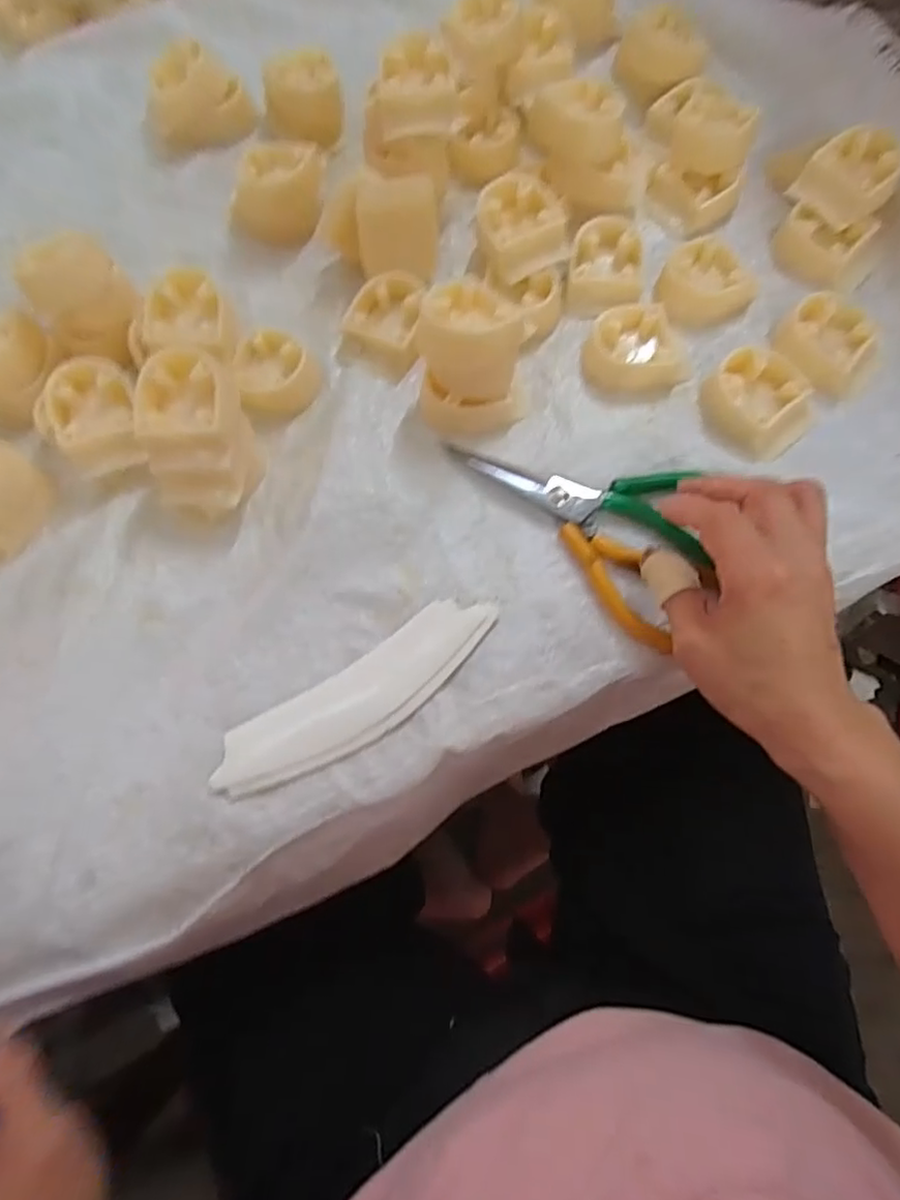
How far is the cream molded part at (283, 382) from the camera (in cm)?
39.4
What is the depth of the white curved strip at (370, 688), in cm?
33.4
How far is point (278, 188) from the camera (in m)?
0.41
